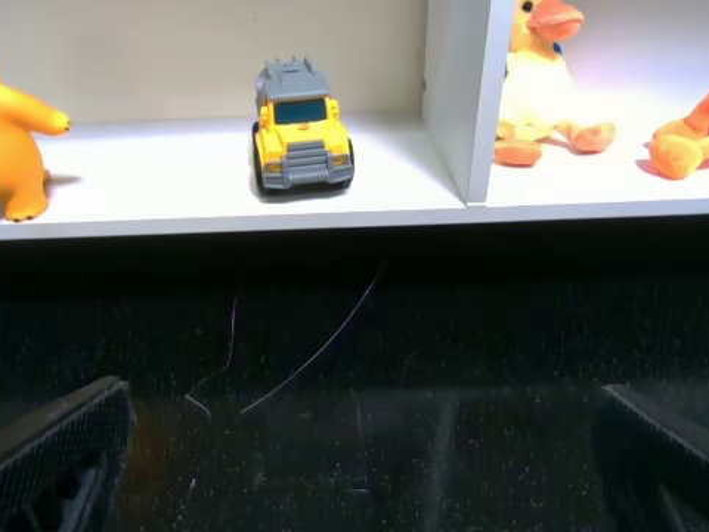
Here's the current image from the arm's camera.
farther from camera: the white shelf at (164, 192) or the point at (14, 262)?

It's the point at (14, 262).

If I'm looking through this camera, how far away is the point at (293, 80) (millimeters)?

327 mm or so.

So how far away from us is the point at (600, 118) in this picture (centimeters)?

45.4 cm, roughly.

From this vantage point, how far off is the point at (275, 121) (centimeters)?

It's about 31.9 cm away.

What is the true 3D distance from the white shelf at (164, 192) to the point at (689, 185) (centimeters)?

Just about 37.3 cm.

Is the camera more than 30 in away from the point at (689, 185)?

nope

